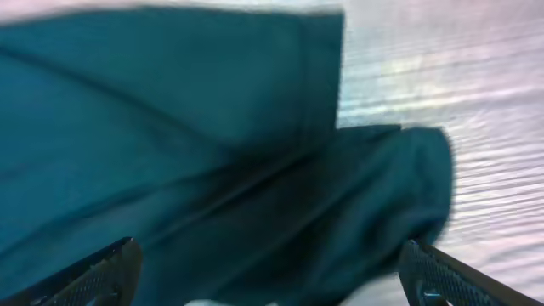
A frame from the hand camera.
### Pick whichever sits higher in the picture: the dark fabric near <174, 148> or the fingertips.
The dark fabric near <174, 148>

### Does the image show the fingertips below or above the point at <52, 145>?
Below

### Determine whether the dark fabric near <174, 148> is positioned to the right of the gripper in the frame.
No

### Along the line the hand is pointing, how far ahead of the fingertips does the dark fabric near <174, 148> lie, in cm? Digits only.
8.1

